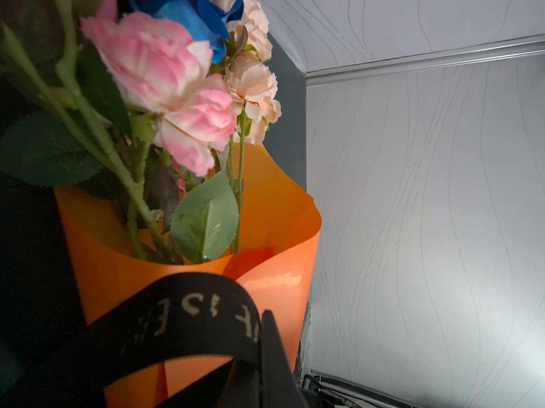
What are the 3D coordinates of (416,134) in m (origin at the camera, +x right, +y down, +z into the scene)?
(0.389, -0.178, 0.644)

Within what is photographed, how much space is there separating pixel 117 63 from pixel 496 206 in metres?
0.83

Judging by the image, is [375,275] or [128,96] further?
[375,275]

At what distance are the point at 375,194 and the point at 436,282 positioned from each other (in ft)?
0.97

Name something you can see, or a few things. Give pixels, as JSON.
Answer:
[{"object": "orange paper cone", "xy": [275, 226]}, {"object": "black printed ribbon", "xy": [183, 310]}]

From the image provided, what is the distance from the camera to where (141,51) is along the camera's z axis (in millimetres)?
72

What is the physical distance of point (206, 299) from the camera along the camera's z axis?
8.1 centimetres

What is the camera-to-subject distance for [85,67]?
2.85 inches

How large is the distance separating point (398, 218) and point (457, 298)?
10.55 inches

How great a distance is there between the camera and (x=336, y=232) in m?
0.77

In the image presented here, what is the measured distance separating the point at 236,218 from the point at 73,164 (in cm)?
7.6

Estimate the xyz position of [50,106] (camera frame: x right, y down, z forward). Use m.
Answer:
(-0.083, -0.034, 0.080)

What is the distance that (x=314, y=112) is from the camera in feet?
2.32

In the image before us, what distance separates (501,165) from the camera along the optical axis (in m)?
0.60

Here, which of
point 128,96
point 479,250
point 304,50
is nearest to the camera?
point 128,96

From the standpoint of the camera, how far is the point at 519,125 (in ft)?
1.90

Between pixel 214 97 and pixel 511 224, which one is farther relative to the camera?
pixel 511 224

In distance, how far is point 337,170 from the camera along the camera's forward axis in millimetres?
725
